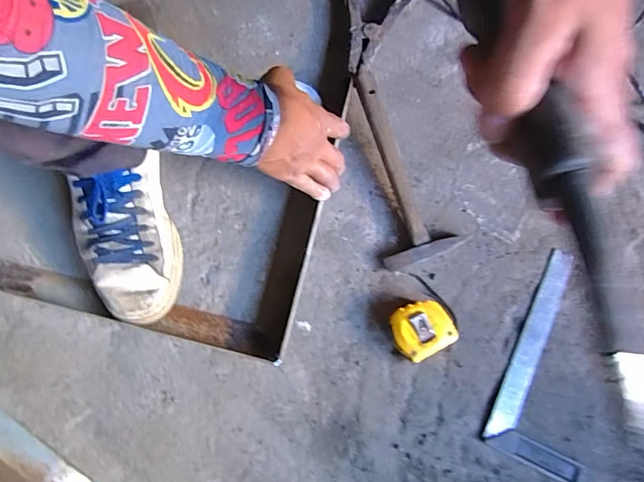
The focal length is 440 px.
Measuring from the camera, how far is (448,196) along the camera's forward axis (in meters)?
0.554

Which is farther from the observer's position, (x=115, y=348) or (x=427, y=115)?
(x=427, y=115)

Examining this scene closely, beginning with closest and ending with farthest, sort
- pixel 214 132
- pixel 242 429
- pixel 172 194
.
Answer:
1. pixel 214 132
2. pixel 242 429
3. pixel 172 194

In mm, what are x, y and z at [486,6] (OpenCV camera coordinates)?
(98, -139, 274)

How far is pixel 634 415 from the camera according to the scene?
0.203m

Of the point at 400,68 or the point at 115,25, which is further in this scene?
the point at 400,68

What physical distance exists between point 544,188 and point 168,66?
223 millimetres

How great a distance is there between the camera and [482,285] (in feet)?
1.716

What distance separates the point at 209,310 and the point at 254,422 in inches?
5.41

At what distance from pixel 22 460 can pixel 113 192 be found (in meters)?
0.305

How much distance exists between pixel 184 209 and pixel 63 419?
0.273 meters

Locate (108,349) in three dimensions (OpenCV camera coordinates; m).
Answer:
(-0.244, 0.126, 0.491)

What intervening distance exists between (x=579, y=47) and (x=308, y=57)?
43.7 cm

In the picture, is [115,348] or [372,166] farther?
[372,166]

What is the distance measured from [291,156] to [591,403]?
43.5 cm

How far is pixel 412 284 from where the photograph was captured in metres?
0.521

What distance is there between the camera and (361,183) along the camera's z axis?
0.557 meters

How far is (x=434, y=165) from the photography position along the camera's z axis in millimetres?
563

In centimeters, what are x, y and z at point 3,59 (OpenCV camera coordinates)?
(-14.1, -7.9, 19.9)

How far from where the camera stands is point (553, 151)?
0.212 m

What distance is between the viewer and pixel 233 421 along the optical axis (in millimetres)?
476

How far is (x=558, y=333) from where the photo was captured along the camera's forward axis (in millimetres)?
513

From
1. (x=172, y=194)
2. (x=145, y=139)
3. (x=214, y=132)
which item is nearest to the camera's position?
(x=145, y=139)
